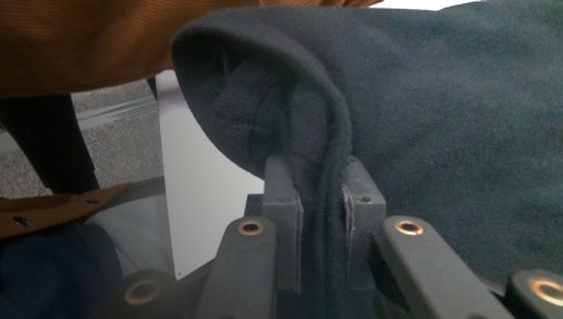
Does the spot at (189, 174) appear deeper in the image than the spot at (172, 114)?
no
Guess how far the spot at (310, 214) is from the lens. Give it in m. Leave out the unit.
0.091
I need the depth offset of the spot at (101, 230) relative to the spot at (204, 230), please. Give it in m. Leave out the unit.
0.131
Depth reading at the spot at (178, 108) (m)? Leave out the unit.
0.241
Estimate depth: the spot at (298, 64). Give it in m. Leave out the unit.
0.103
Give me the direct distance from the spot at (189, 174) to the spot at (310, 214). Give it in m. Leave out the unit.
0.129
